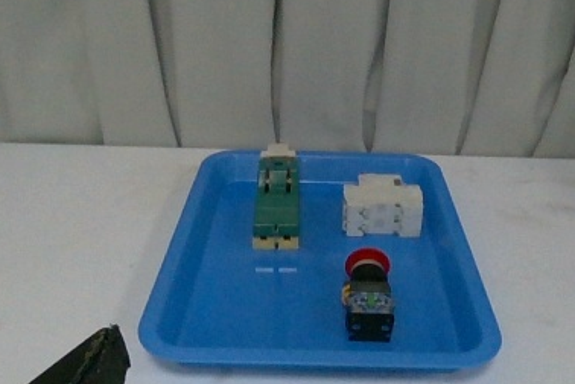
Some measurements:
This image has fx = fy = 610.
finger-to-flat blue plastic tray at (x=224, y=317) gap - 410 mm
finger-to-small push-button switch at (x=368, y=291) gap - 379 mm
